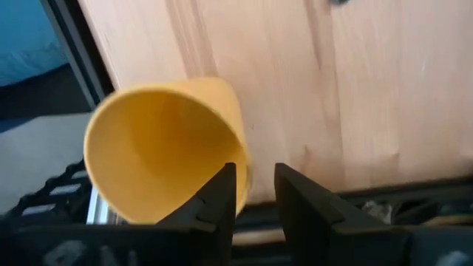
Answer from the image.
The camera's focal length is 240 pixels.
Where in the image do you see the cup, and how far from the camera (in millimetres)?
[159, 148], 154 mm
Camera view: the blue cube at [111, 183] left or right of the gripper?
not in view
